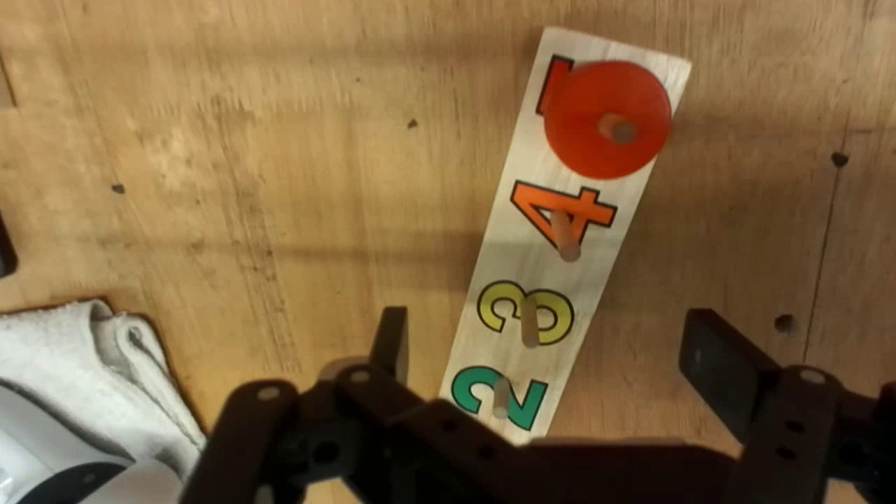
Any idea how wide the red disc located at [589, 120] is? [cm] A rough figure will do.

4 cm

Please tell me the depth of the numbered peg board located at [546, 273] as seen from the camera. [cm] A rough figure will do.

22 cm

Is the red disc located at [589, 120] or the white cloth located at [87, 360] the nearer one?

the red disc

